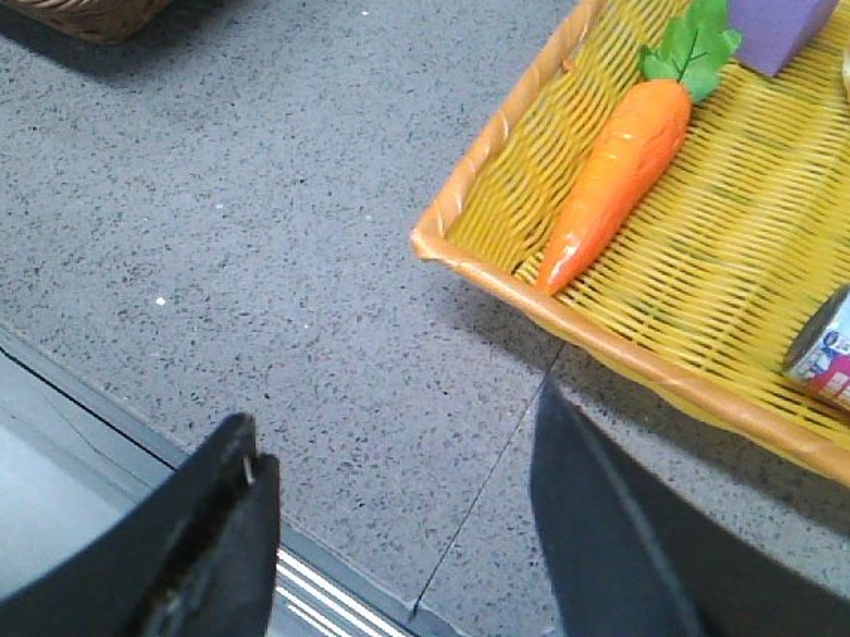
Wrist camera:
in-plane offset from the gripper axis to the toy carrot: 0.12 metres to the right / 0.00 metres up
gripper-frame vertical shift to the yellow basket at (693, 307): 0.07 metres down
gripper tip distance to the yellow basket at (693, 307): 0.28 metres
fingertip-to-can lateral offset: 0.17 metres to the right
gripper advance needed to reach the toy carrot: 0.27 metres
